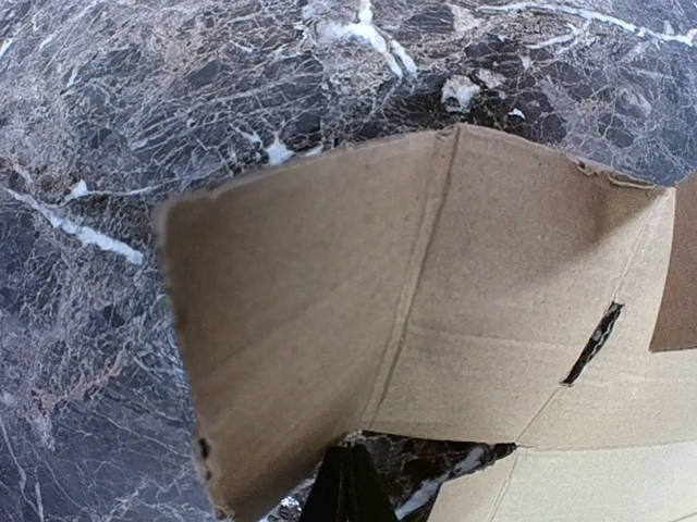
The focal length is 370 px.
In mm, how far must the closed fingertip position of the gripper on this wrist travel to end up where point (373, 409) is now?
20

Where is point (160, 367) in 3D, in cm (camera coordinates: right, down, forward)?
(-6.0, 3.5, 11.2)

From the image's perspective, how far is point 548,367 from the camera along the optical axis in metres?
0.106

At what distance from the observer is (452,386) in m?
0.108

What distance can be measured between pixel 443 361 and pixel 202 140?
106mm

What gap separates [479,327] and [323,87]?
9.3 centimetres

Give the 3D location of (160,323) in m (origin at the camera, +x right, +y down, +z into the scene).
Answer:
(-0.059, 0.020, 0.113)

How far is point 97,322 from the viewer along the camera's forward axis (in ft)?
0.371

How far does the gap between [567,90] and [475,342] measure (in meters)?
0.104

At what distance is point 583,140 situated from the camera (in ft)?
0.379

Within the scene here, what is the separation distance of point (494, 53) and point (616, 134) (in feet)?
0.196

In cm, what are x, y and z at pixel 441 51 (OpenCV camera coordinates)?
(3.7, -7.7, 11.8)

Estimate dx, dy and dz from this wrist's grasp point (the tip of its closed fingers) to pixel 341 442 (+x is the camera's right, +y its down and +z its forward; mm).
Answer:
(-2, 0, 12)

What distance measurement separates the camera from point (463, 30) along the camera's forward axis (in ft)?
0.389

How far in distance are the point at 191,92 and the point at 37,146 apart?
7.6cm

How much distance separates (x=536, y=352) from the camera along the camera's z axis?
106 mm

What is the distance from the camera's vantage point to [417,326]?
10.5 centimetres

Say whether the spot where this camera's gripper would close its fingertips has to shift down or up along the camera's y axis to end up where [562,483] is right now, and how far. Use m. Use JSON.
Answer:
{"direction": "down", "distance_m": 0.029}

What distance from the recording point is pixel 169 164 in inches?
4.57

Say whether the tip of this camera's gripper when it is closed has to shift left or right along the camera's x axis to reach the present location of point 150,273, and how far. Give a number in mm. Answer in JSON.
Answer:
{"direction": "left", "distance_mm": 65}

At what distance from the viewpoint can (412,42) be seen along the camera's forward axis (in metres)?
0.118
